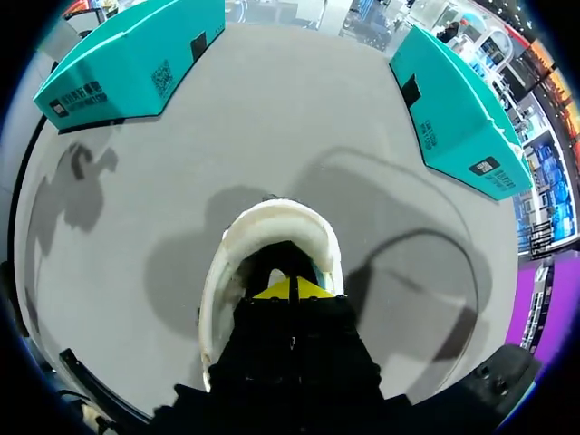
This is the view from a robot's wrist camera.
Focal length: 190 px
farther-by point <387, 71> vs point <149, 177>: 0.14 m
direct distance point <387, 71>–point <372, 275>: 0.41 m
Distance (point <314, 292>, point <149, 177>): 0.21 m
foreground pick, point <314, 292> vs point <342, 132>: Point <314, 292>
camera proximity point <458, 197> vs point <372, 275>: Point <372, 275>
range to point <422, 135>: 0.25 m
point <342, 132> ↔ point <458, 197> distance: 0.24 m
